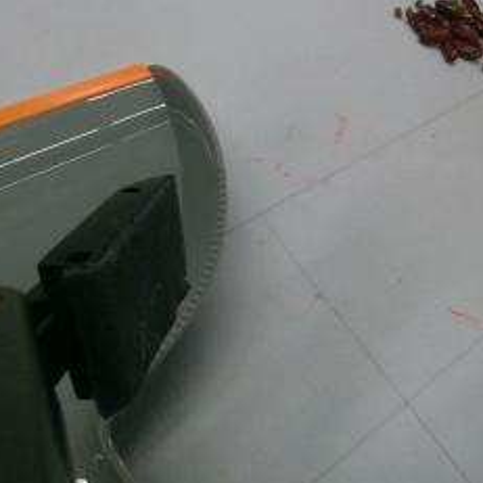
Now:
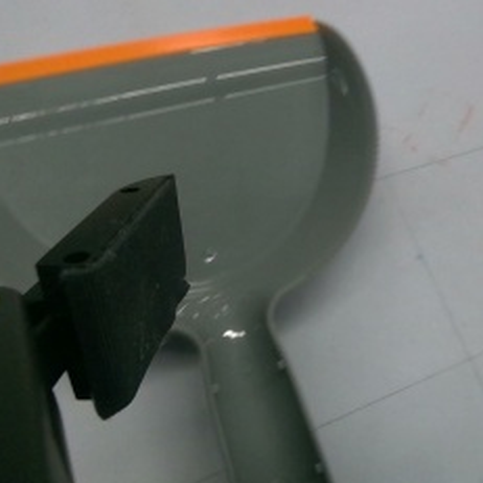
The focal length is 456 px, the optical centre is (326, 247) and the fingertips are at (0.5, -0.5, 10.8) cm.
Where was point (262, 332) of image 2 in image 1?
[104, 463]
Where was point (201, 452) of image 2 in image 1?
out of view
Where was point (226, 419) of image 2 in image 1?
out of view
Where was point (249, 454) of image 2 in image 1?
out of view
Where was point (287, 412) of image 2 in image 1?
out of view
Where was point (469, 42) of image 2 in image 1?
[327, 53]
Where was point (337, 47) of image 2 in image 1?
[174, 89]
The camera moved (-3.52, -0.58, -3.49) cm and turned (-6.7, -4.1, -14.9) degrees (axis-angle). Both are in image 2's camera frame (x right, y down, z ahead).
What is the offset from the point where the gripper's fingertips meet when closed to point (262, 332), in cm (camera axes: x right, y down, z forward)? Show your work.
In image 1: (104, 463)
Lens distortion: small
Corrected for the turn = (104, 463) rotated by (6.7, 4.1, 14.9) degrees = (113, 341)
Disparity in x = 113 − 262 = -149 px
Pixels from centre = 113 − 326 = -213 px
Depth = (focal length × move right − pixels from centre × move ahead) / disparity = (456 × (-3.52) − (-213) × (-3.49)) / (-149) = (-1605.12 − 743.37) / (-149) = -2348.49 / (-149) = 15.8 cm
Right of the camera = (x − centre x) × depth / focal length = (262 − 326) × 15.8 / 456 = -2.2 cm
Down from the camera = (y − centre y) × depth / focal length = (332 − 247) × 15.8 / 456 = 2.9 cm
From the fingertips = (right, down, depth) − fingertips = (-2.2, 2.9, 15.8) − (0.5, -0.5, 10.8) = (-2.7, 3.4, 5.0) cm
Would closing now pinch that exact spot? no
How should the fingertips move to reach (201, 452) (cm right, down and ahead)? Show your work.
In image 1: out of view, so can't triangulate
Depth by eye ≈ 16.7 cm
Right of the camera = (x − centre x) × depth / focal length = (201 − 326) × 16.7 / 456 = -4.6 cm
Down from the camera = (y − centre y) × depth / focal length = (452 − 247) × 16.7 / 456 = 7.5 cm
From the fingertips = (right, down, depth) − fingertips = (-4.6, 7.5, 16.7) − (0.5, -0.5, 10.8) = (-5.1, 8.0, 5.9) cm
Would closing now pinch that exact spot? no
